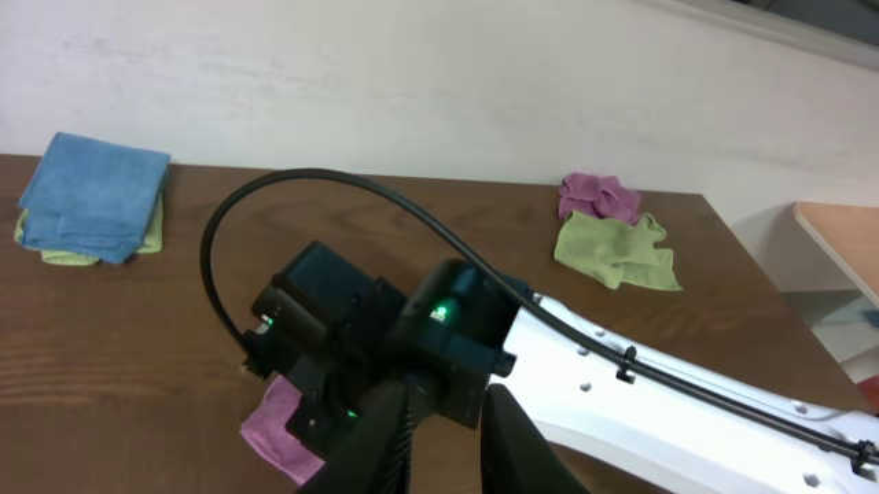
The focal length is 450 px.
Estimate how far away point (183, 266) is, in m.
0.552
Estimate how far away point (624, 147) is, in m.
0.871
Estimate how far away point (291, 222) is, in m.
0.646
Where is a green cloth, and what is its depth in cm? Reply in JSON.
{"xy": [602, 246], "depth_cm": 77.8}
